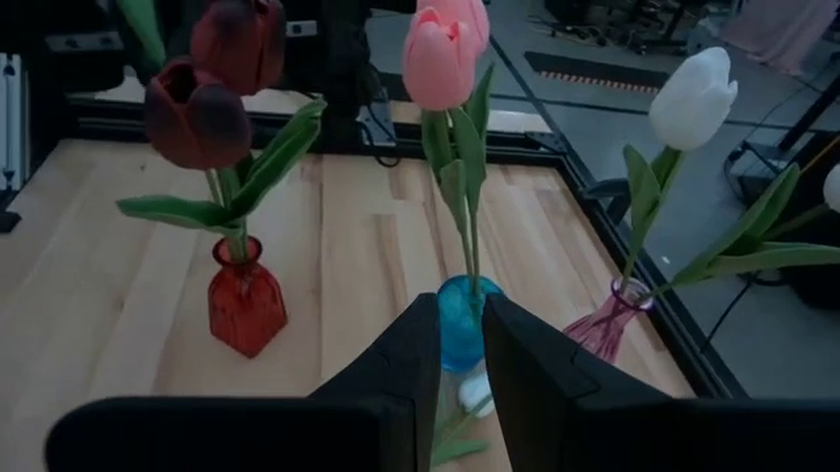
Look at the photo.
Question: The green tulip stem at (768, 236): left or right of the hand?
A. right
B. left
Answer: A

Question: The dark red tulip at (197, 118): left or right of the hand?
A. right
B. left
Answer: B

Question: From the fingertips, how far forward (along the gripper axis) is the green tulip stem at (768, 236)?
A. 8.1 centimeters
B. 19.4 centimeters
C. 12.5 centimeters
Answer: C

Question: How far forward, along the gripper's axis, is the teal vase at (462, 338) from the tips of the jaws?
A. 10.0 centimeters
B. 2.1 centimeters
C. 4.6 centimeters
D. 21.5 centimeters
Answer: D

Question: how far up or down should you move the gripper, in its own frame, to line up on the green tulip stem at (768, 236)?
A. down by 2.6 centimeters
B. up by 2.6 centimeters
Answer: A

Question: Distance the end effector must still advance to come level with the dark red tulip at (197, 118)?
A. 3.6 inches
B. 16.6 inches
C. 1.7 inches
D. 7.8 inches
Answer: C

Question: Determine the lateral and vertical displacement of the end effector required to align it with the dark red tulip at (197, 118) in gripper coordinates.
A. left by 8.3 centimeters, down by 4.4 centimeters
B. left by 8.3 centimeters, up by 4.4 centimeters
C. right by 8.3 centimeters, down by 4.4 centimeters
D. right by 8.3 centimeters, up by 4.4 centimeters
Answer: B

